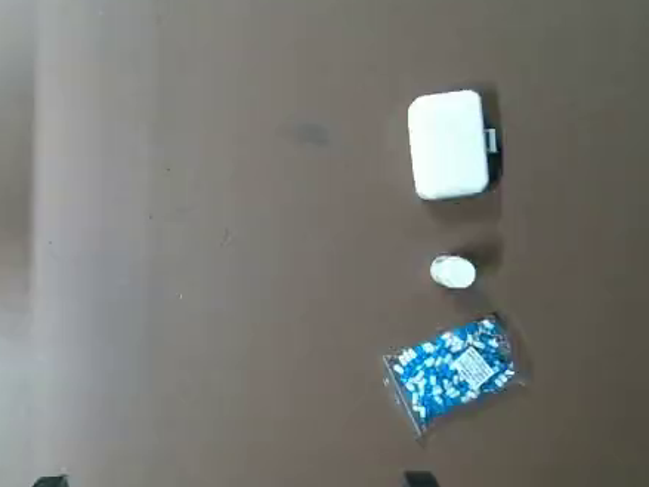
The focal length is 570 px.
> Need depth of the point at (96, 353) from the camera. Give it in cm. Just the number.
61.8
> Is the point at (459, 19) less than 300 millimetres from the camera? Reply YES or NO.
NO
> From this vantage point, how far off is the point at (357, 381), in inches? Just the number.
25.5
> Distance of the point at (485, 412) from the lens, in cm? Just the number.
66.4
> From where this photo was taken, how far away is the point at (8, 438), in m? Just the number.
0.610
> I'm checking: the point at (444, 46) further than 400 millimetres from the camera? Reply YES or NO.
YES
